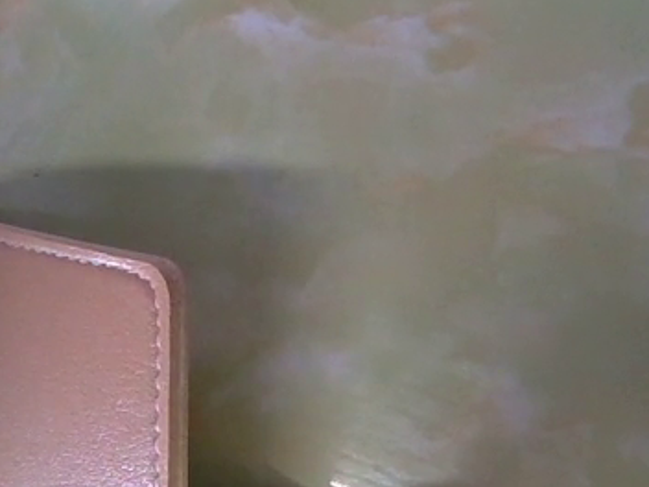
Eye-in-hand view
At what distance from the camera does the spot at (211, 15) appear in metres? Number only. 0.122
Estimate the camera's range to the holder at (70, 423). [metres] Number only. 0.116
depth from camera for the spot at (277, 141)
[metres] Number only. 0.116
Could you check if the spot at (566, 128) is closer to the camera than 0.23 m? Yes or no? yes
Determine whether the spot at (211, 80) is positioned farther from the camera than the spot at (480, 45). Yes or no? yes
